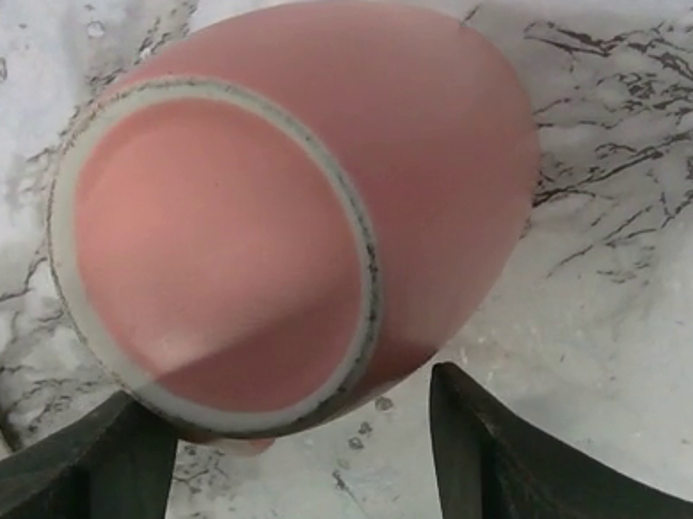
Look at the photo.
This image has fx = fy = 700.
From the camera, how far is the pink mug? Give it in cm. 9.0
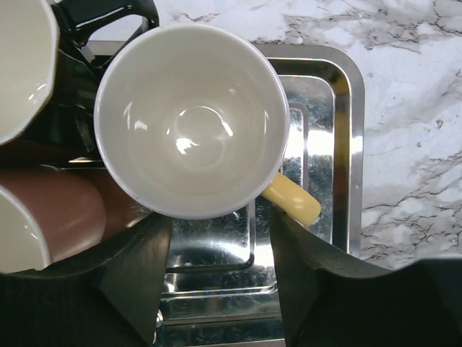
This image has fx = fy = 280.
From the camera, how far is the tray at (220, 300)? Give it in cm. 23.2
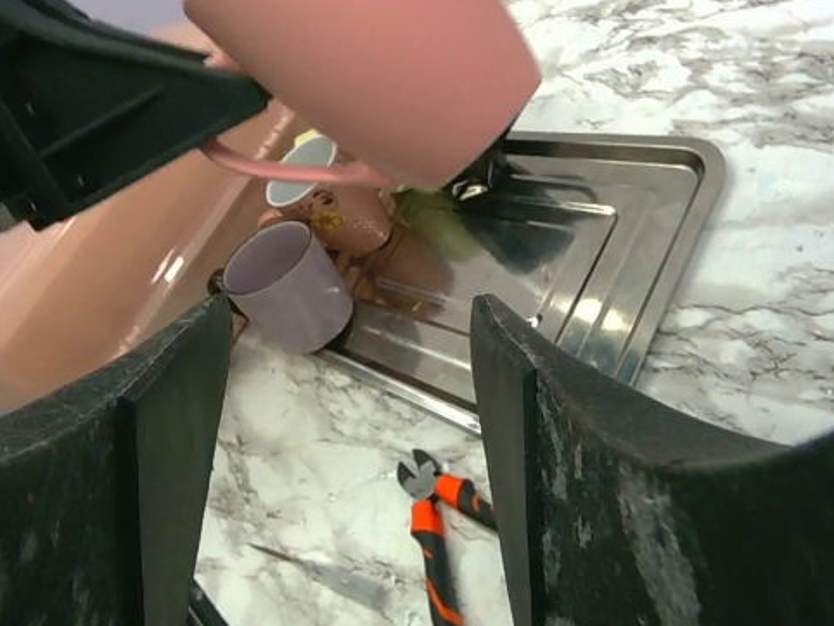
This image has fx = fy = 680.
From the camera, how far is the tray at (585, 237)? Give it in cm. 50.9
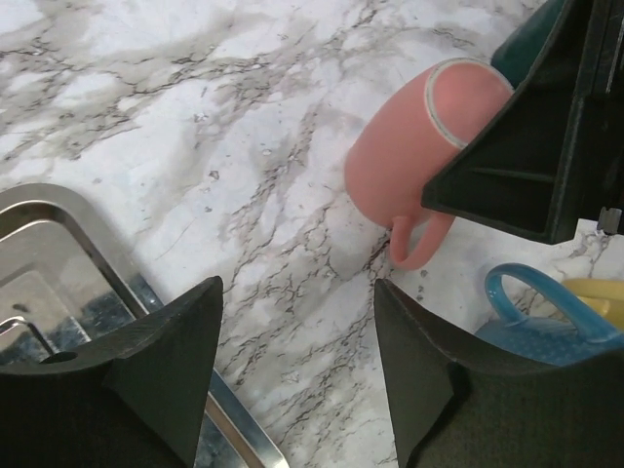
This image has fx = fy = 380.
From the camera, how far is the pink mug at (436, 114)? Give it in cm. 19.5
